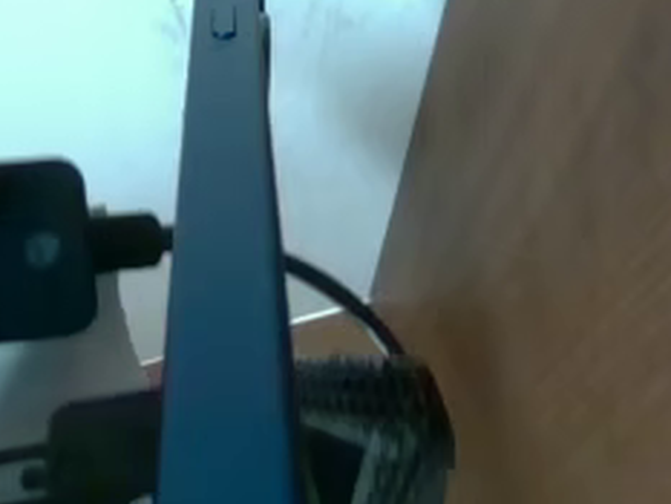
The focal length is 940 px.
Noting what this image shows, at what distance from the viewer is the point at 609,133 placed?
449 millimetres

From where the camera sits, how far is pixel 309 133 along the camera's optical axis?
0.699 meters

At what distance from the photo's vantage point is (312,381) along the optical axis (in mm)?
183

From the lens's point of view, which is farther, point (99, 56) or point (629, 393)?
point (99, 56)

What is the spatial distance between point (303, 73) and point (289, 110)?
1.68 inches

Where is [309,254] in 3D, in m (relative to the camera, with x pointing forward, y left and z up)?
(0.893, 0.027, -0.002)

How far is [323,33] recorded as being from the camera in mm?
593

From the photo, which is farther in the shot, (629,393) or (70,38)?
(70,38)

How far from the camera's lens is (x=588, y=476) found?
572 mm

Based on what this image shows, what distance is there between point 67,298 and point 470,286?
495 mm

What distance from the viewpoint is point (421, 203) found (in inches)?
29.71

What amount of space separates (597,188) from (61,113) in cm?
33.1

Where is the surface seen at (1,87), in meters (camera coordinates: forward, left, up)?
(0.547, 0.203, 0.100)

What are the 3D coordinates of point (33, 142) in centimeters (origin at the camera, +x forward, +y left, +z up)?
(60.7, 20.3, 7.3)

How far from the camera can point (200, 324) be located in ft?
0.286

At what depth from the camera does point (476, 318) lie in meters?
0.693

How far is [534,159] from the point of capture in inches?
20.98

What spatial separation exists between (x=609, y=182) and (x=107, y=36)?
0.290 meters

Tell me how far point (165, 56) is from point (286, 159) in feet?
0.585

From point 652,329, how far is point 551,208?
9.9 centimetres
